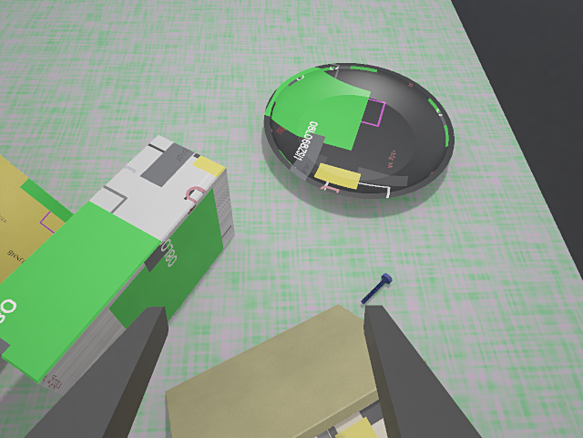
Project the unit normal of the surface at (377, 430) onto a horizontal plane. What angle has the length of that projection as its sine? 0°
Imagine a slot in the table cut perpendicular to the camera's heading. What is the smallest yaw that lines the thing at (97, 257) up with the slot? 61°
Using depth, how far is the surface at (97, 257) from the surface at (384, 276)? 0.169 metres
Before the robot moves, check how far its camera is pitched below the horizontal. 56°
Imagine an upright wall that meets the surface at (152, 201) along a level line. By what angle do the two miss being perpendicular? 0°
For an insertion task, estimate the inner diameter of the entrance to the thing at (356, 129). 0.142 metres
